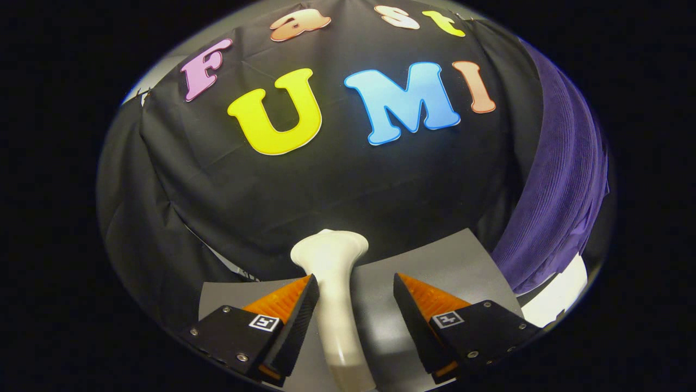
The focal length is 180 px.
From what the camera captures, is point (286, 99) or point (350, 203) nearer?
point (286, 99)

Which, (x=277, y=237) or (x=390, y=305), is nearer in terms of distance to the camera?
(x=390, y=305)

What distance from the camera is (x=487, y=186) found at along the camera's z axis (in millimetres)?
683

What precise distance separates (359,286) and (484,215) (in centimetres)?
89.8

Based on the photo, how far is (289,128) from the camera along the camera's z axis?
20.46 inches

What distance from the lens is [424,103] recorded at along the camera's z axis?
1.598 ft

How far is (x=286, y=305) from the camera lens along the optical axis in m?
0.096

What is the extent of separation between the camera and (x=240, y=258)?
26.03 inches

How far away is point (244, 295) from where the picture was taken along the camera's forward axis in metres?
0.231

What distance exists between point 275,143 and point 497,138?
91.6cm

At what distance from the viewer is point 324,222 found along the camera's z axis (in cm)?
69.1

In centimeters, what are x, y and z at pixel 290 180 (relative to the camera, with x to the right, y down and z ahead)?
(-22.6, -9.2, 59.9)

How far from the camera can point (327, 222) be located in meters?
0.694

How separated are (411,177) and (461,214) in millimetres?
367

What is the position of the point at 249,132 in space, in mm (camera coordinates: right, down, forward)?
(-352, -273, 485)

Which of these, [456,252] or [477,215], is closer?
[456,252]

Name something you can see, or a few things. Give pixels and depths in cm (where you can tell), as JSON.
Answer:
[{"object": "black cloth wall", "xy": [326, 179], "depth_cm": 61.9}, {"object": "purple ribbed garment", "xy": [560, 179]}, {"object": "white garment steamer", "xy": [333, 282]}, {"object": "grey table", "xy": [467, 262], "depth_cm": 19.2}]

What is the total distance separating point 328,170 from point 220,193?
1.416ft
